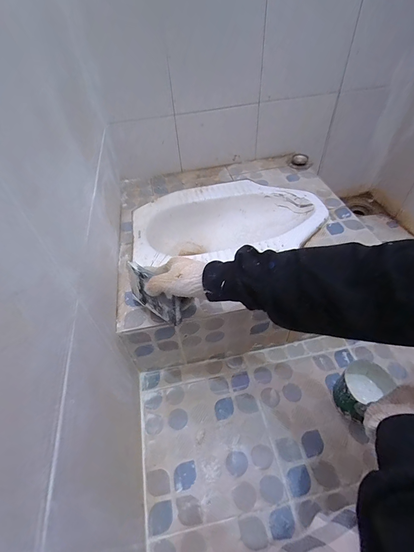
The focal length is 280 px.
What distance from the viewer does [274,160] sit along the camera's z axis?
3.009 ft

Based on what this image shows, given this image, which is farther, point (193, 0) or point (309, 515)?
point (193, 0)

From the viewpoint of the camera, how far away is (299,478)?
51.3 centimetres

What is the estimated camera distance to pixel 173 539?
0.47 meters

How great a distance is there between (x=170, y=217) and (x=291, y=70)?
94.6 cm

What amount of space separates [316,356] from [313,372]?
4.2 centimetres

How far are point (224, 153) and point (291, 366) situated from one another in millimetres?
672

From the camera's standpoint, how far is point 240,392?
620mm

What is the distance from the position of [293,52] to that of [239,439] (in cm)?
134.5

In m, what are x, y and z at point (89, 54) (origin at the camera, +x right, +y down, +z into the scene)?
(-0.276, -0.518, 0.656)

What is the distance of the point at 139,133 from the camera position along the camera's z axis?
0.80 meters

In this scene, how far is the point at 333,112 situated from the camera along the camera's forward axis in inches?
34.41

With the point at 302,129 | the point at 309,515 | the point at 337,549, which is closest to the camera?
the point at 337,549

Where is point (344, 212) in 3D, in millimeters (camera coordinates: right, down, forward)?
(347, -160, 709)

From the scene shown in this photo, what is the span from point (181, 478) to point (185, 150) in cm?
84.3

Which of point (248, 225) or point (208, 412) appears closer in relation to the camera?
point (208, 412)

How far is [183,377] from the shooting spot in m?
0.65

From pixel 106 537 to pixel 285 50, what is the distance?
1468 mm

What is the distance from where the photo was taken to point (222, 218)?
0.81m

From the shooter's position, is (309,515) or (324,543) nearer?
(324,543)

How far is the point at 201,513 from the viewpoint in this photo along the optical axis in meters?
0.49

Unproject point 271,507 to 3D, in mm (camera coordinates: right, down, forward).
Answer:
(113, 403, 487)

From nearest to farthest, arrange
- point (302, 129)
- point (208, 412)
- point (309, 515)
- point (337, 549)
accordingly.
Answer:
1. point (337, 549)
2. point (309, 515)
3. point (208, 412)
4. point (302, 129)
